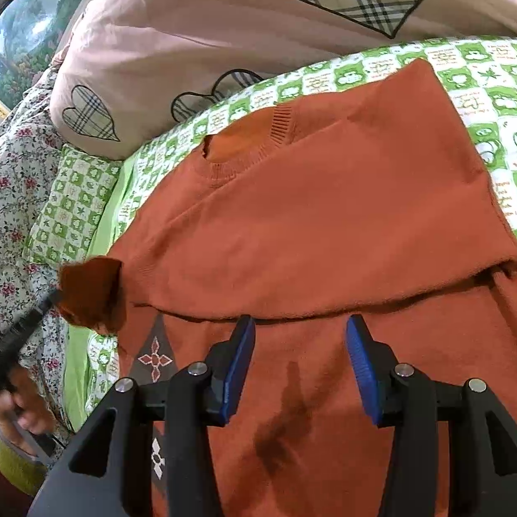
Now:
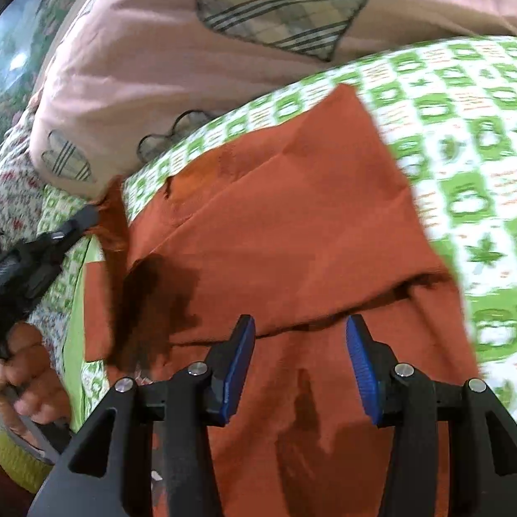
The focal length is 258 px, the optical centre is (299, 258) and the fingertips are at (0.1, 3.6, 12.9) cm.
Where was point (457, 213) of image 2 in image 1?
out of view
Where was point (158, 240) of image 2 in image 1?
[192, 201]
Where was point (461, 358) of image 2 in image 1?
out of view
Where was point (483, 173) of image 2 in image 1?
out of view
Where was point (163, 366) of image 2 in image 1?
[186, 344]
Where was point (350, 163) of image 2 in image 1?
[425, 139]
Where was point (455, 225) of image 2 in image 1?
out of view
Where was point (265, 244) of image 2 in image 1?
[319, 215]
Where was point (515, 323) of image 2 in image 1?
out of view
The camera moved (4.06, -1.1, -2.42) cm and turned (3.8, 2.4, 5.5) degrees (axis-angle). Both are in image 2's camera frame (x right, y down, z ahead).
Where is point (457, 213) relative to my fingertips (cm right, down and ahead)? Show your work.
In image 1: out of view, so can't triangulate
Depth by eye ≈ 15.5 cm
Right of the camera ≈ 11.1 cm
Down from the camera ≈ -3.2 cm
Offset = (right, down, depth) - fingertips = (11.1, -3.2, 15.5) - (0.1, 3.6, 12.9) = (11.0, -6.8, 2.6) cm
Between the fingers? no
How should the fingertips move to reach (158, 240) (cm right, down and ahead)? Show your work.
In image 1: (192, 201)
Lens distortion: too large to triangulate
Depth by eye ≈ 29.9 cm
Right of the camera ≈ -18.4 cm
Down from the camera ≈ -2.4 cm
Offset = (right, down, depth) - fingertips = (-18.4, -2.4, 29.9) - (0.1, 3.6, 12.9) = (-18.5, -6.0, 17.0) cm
Between the fingers? no
